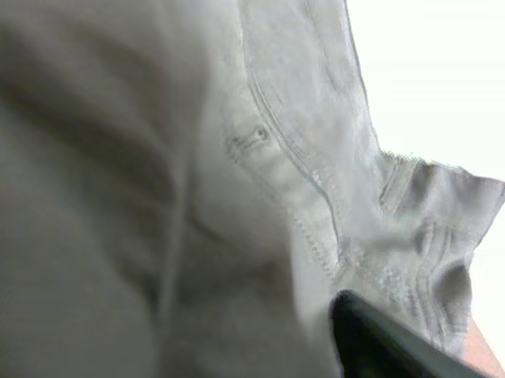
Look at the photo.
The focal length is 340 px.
[request] Where does the grey cloth seen at (104,124) sit, left or right, with respect to the gripper? Reply in plain English.
[reply] For the grey cloth seen at (104,124), it's left.
[request] To point directly at the grey cloth seen at (104,124), which way does the arm need to shift in the wrist camera view, upward or downward? Reply in plain English.
[reply] Nudge it up.
[request] Compute the distance along the gripper's forward axis from the finger tips to the grey cloth seen at (104,124). Reply in plain English.
[reply] The grey cloth seen at (104,124) is 4.1 cm ahead.
